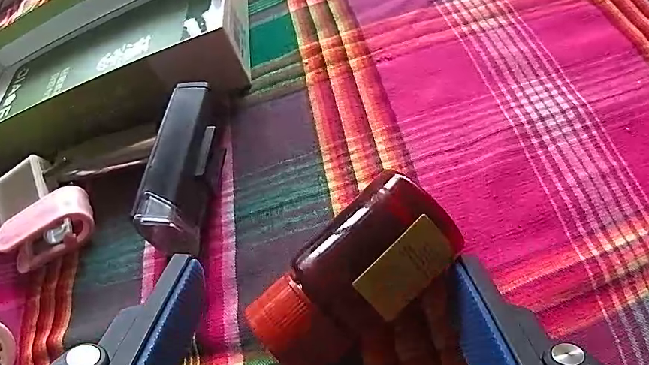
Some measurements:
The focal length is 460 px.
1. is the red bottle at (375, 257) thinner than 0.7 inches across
nope
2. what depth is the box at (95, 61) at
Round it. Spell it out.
eleven inches
